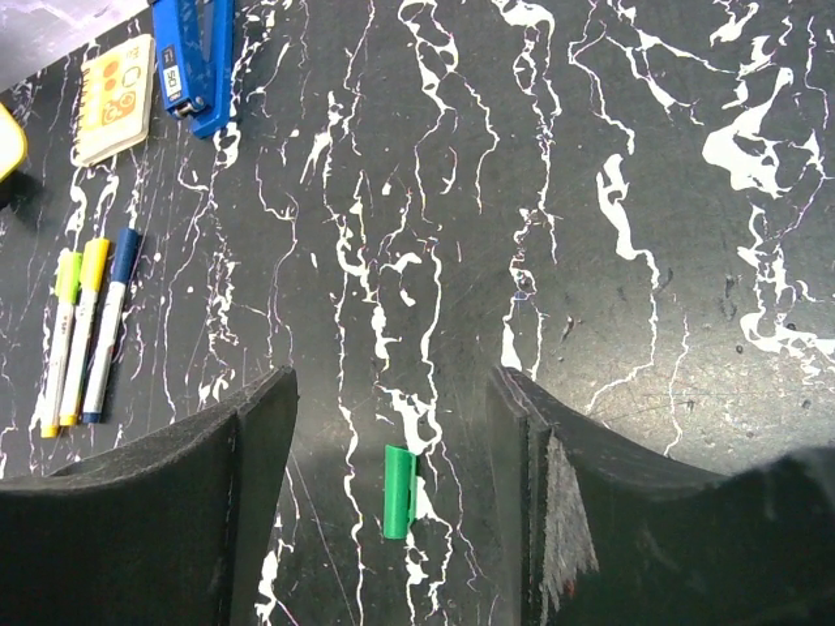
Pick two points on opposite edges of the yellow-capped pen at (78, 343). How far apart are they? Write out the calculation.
Real size ~ 14.1 cm
Endpoints: (64, 426), (98, 238)
Size in pixels = sqrt((98 - 64)**2 + (426 - 238)**2) = 191 px
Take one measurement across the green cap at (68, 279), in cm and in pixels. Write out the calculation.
Real size ~ 4.0 cm
Endpoints: (65, 301), (72, 252)
Size in pixels = sqrt((72 - 65)**2 + (301 - 252)**2) = 49 px
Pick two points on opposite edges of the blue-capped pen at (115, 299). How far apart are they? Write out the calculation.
Real size ~ 14.1 cm
Endpoints: (90, 422), (131, 228)
Size in pixels = sqrt((131 - 90)**2 + (422 - 228)**2) = 198 px
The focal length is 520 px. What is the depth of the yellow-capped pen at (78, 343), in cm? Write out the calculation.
Distance from the camera = focal length * real size / size in pixels = 520 * 14.1 / 191 = 38.4 cm
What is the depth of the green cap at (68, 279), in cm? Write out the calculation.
Distance from the camera = focal length * real size / size in pixels = 520 * 4.0 / 49 = 42.4 cm
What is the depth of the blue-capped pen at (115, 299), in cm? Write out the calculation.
Distance from the camera = focal length * real size / size in pixels = 520 * 14.1 / 198 = 37.0 cm
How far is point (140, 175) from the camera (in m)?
0.401
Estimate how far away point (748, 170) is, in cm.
21.3
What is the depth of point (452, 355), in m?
0.252
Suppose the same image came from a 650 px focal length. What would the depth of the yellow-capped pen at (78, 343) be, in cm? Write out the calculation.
Distance from the camera = focal length * real size / size in pixels = 650 * 14.1 / 191 = 48.0 cm
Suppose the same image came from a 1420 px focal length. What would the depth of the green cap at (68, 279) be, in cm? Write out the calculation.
Distance from the camera = focal length * real size / size in pixels = 1420 * 4.0 / 49 = 115.9 cm
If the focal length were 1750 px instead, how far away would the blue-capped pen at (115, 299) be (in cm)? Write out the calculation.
Distance from the camera = focal length * real size / size in pixels = 1750 * 14.1 / 198 = 124.6 cm
